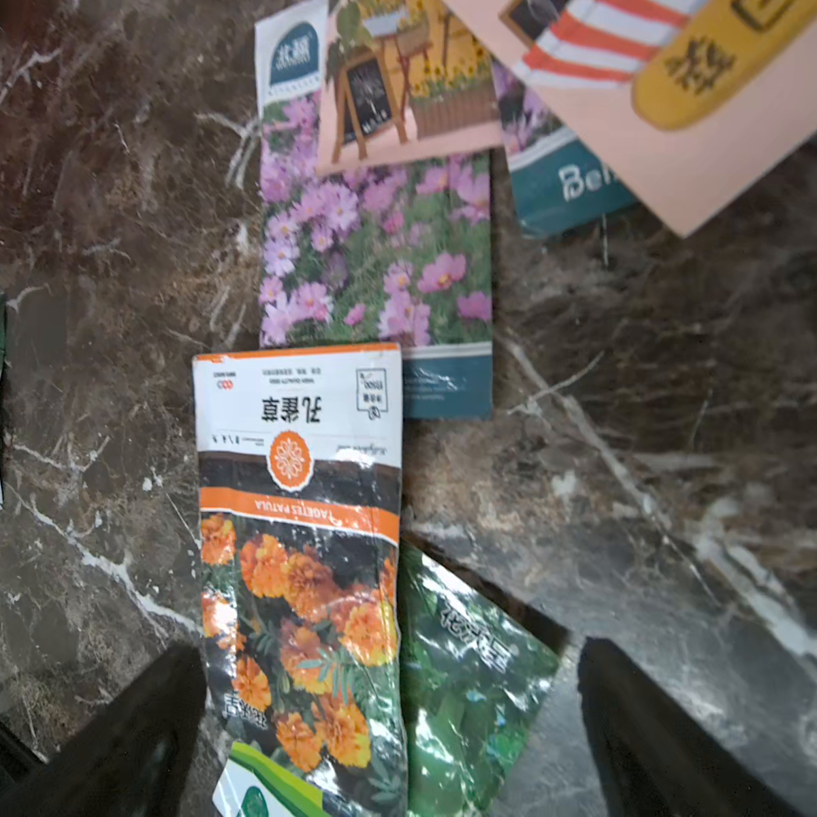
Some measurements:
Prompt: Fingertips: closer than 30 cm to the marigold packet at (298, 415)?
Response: yes

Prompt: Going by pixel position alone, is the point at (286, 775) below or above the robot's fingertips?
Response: below

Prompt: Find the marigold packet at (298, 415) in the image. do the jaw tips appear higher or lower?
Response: lower

